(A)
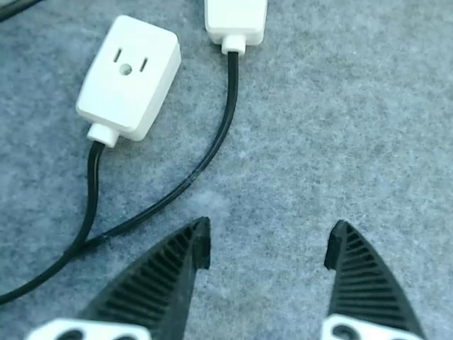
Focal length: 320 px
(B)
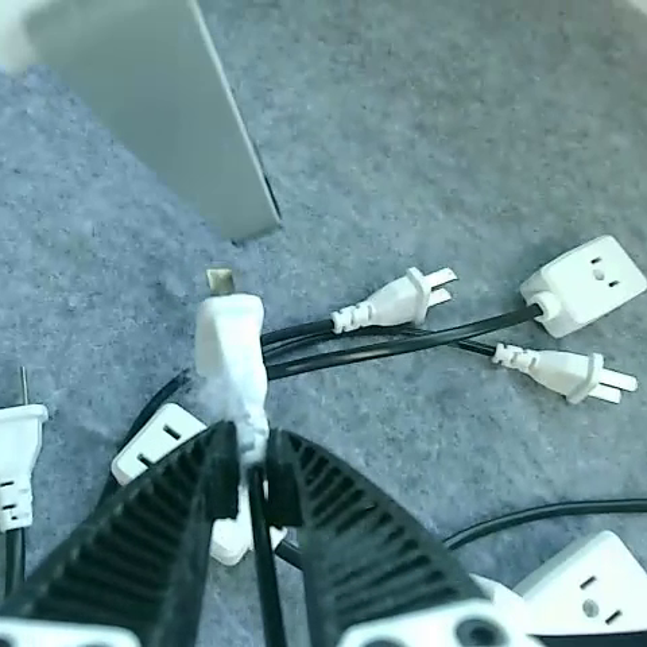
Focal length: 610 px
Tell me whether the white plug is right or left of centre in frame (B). right
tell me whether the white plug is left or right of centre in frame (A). left
